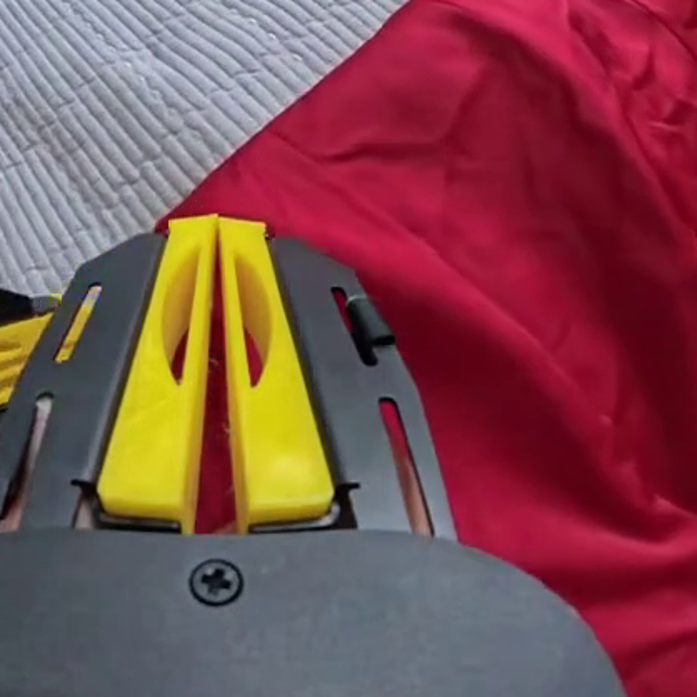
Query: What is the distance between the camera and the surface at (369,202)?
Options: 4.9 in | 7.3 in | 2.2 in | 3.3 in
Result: 7.3 in
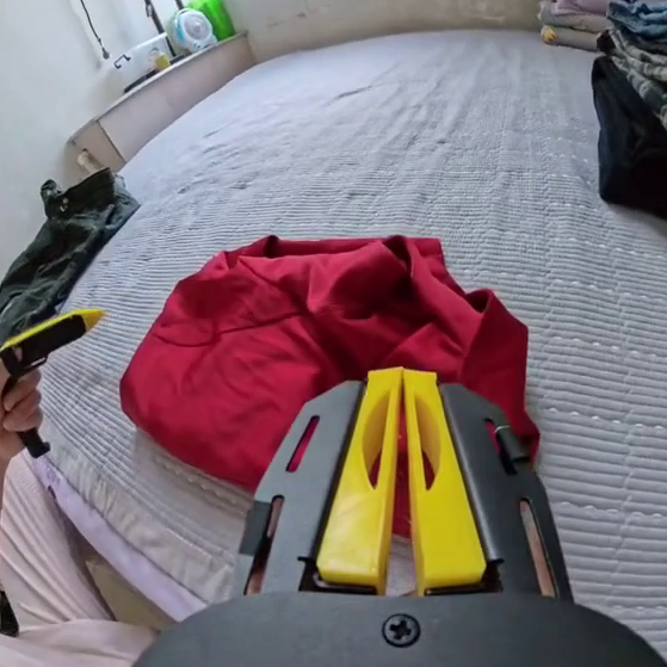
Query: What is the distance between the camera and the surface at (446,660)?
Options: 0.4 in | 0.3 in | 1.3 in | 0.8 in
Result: 1.3 in
